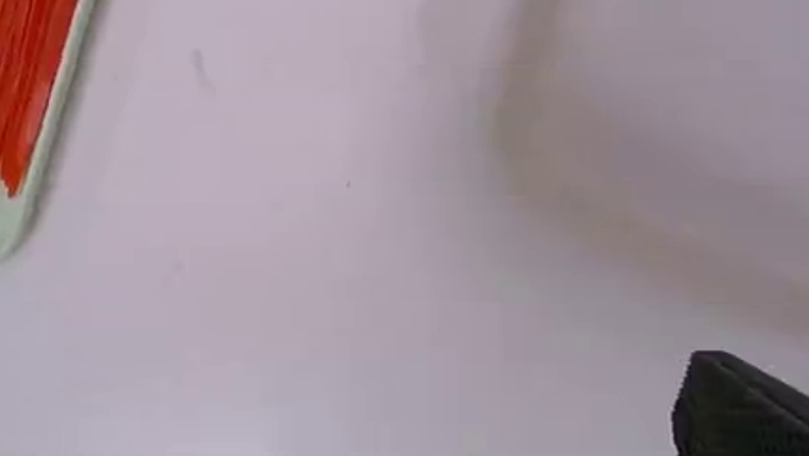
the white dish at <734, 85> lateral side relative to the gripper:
Right.
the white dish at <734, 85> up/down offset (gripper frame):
Down: 2 centimeters.
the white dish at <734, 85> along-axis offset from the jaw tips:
16 centimeters.
